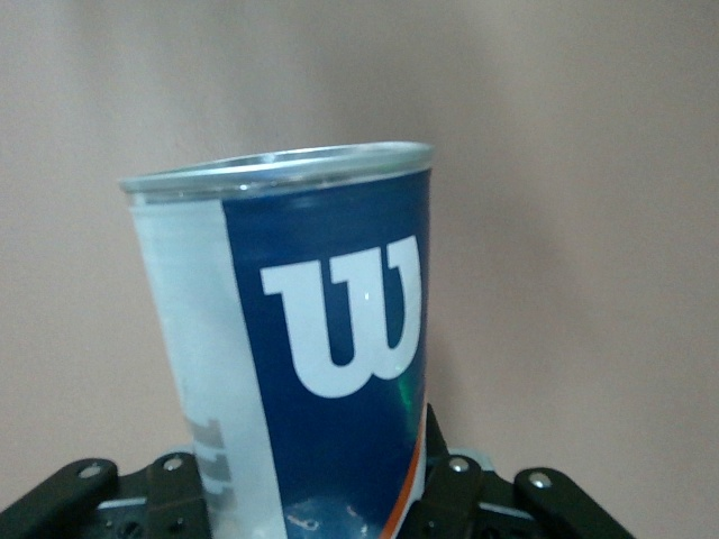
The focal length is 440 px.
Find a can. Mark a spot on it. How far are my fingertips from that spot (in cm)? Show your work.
Where the fingertips would meet: pixel (335, 438), depth ≈ 16.4 cm
Can: pixel (285, 257), depth ≈ 7.5 cm
Ahead = object depth - fingertip depth = 7.5 - 16.4 = -8.9 cm
Right of the fingertips ≈ -0.3 cm
Down from the fingertips ≈ -6.5 cm
Distance = √(ahead² + right² + down²) = √((-8.9)² + (-0.3)² + (-6.5)²) = 11.0 cm
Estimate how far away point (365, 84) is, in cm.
32.5
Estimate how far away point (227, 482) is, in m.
0.089
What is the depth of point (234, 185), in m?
0.070
